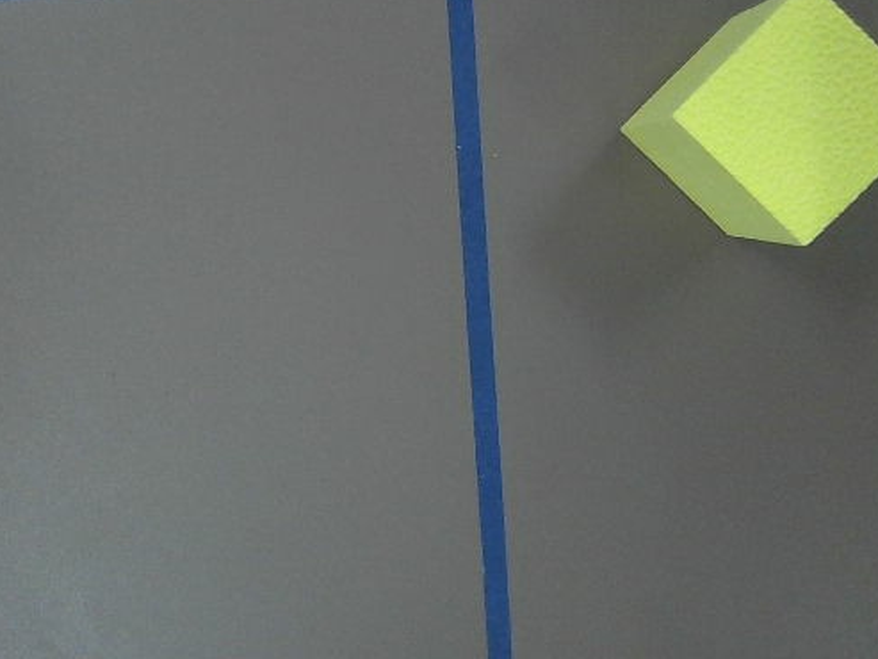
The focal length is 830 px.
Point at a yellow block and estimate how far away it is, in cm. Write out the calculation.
Pixel: (777, 123)
Endpoints: (698, 204), (866, 35)
Size in pixels = sqrt((866 - 698)**2 + (204 - 35)**2) = 238 px
Actual size ~ 7.8 cm
Depth = focal length * actual size / size in pixels = 830 * 7.8 / 238 = 27.2 cm
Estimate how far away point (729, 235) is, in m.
0.33
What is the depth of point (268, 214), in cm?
33.8
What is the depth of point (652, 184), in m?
0.33
